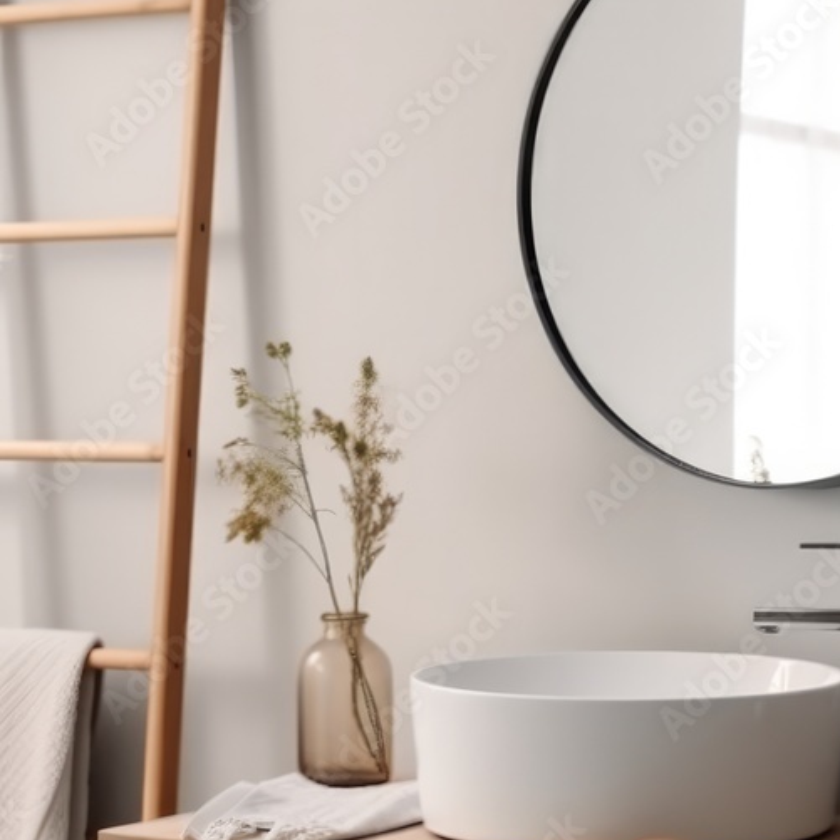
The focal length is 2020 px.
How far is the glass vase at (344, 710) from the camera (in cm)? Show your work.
Edges: (345, 613), (344, 786)
Real size ≈ 20.5 cm
Size in the image = √((345 - 344)² + (786 - 613)²) = 173 px
Distance = focal length × real size / size in the image = 2020 × 20.5 / 173 = 239.4 cm
